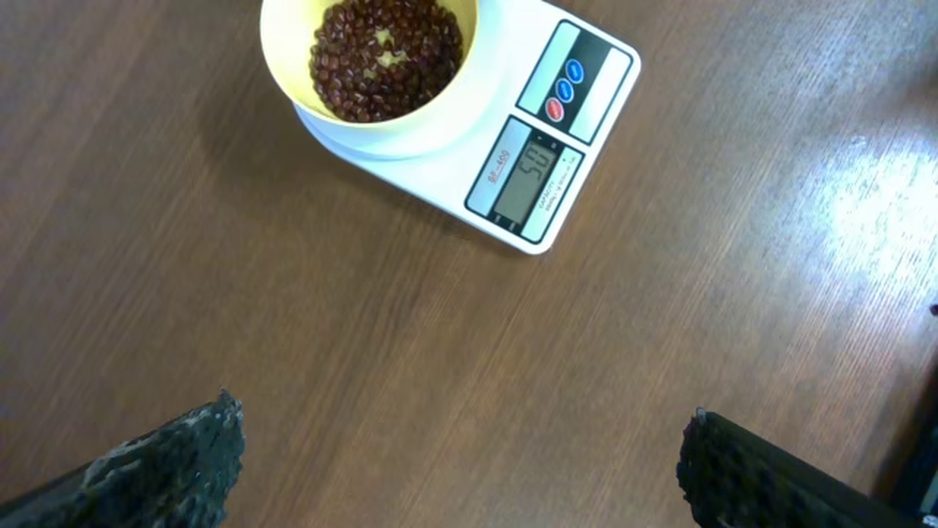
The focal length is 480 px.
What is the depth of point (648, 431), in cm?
30.6
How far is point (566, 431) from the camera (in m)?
0.309
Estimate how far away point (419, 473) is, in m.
0.313
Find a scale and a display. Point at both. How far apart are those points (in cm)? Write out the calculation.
Scale: pixel (551, 74), depth ≈ 30.9 cm
Display: pixel (532, 169), depth ≈ 30.7 cm
Difference in the image plane ≈ 6.4 cm
Depth difference = 30.9 - 30.7 = 0.2 cm
Distance = √(difference in the image plane² + depth difference²) = √(6.4² + 0.2²) = 6.4 cm
